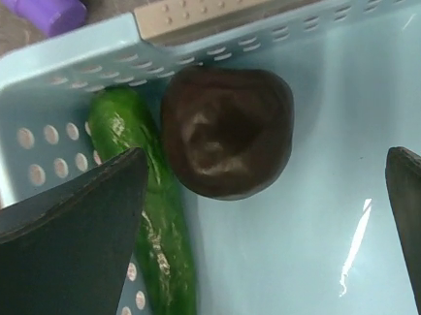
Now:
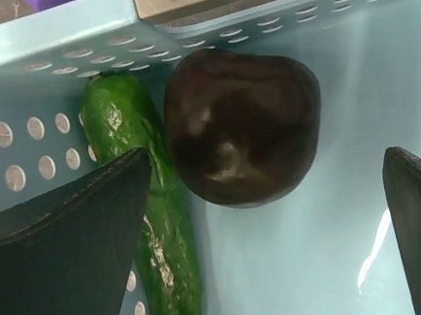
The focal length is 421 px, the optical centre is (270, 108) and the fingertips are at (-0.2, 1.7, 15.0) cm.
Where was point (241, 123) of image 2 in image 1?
[226, 125]
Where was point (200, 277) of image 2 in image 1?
[194, 267]
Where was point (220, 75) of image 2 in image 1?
[208, 85]
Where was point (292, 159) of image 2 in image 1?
[271, 154]
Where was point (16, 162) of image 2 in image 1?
[36, 162]
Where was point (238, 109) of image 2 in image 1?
[223, 112]
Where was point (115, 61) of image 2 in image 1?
[119, 76]
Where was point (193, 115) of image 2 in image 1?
[186, 120]
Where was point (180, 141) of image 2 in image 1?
[175, 142]
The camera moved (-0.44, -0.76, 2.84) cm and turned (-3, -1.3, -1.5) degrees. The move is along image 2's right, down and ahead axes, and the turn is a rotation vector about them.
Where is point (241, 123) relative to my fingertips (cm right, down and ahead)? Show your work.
In image 1: (226, 125)
Lens distortion: small
Without the rotation = (226, 125) rotated by (3, 1.3, 1.5) degrees = (236, 102)
Parallax in y = 102 - 123 = -21 px
Pixels from centre = 102 - 108 = -6 px
Depth = (focal length * move down - pixels from centre * move ahead) / parallax = (421 * (-0.76) - (-6) * 2.84) / (-21) = (-319.96 - (-17.04)) / (-21) = -302.92 / (-21) = 14.4 cm
Right of the camera = (x - centre x) * depth / focal length = (241 - 270) * 14.4 / 421 = -1.0 cm
Down from the camera = (y - centre y) * depth / focal length = (123 - 108) * 14.4 / 421 = 0.5 cm
From the fingertips = (right, down, depth) - fingertips = (-1.0, 0.5, 14.4) - (-0.2, 1.7, 15.0) = (-0.8, -1.2, -0.6) cm
Between the fingers? maybe
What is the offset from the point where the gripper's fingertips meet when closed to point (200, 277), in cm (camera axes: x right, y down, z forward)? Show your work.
In image 1: (194, 267)
Lens distortion: small
Without the rotation = (194, 267) rotated by (3, 1.3, 1.5) degrees = (201, 240)
Parallax in y = 240 - 277 = -37 px
Pixels from centre = 240 - 108 = 132 px
Depth = (focal length * move down - pixels from centre * move ahead) / parallax = (421 * (-0.76) - 132 * 2.84) / (-37) = (-319.96 - 374.88) / (-37) = -694.84 / (-37) = 18.8 cm
Right of the camera = (x - centre x) * depth / focal length = (200 - 270) * 18.8 / 421 = -3.1 cm
Down from the camera = (y - centre y) * depth / focal length = (277 - 108) * 18.8 / 421 = 7.5 cm
From the fingertips = (right, down, depth) - fingertips = (-3.1, 7.5, 18.8) - (-0.2, 1.7, 15.0) = (-2.9, 5.8, 3.8) cm
Between the fingers? no
